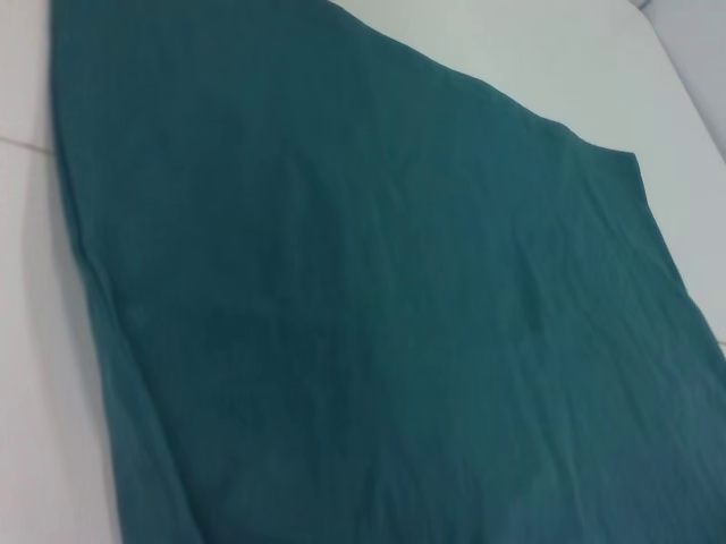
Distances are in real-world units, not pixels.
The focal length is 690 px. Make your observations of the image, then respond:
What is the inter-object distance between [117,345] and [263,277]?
76mm

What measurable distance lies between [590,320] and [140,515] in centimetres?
33.1

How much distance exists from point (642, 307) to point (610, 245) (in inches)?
2.12

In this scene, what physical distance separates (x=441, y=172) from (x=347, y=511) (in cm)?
24.2

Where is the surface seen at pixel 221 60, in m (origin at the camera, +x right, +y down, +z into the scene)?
(-0.069, -0.112, 0.359)

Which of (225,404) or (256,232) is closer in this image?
(225,404)

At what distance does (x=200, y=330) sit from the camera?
0.27 metres

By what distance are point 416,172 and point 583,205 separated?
18.6 cm

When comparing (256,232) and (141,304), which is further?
(256,232)

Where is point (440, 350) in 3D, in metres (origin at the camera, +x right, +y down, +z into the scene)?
(0.044, 0.038, 0.356)

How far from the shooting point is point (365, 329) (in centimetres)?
33.0

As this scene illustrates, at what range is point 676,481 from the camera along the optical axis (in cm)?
42.7

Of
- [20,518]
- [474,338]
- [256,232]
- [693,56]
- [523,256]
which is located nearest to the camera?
[20,518]

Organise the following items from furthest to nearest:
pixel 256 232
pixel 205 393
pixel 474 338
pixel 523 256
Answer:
1. pixel 523 256
2. pixel 474 338
3. pixel 256 232
4. pixel 205 393

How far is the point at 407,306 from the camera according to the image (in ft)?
1.17

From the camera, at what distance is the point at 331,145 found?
386 millimetres

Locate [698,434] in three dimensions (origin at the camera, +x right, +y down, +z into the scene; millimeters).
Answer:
(231, 107, 471)

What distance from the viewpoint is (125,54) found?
0.32 meters

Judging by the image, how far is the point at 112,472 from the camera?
0.749 ft

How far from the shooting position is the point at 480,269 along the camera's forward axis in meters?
0.41

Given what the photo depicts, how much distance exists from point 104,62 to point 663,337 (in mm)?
418

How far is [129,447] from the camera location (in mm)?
235
